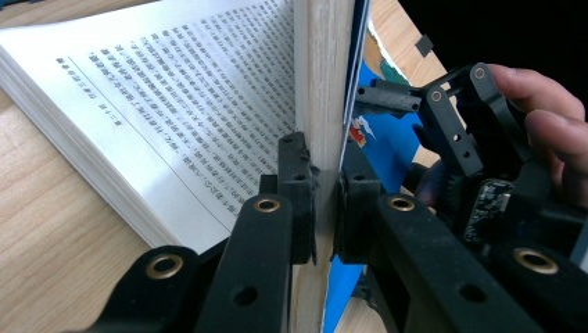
> Point to a printed page, then give the depth in mm.
(172, 104), 167 mm
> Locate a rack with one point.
Not found.
> how far the spot at pixel (169, 100) from the spot at pixel (382, 31)
[mm] Leave out the unit.
262
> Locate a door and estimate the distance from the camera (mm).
Not in this picture.
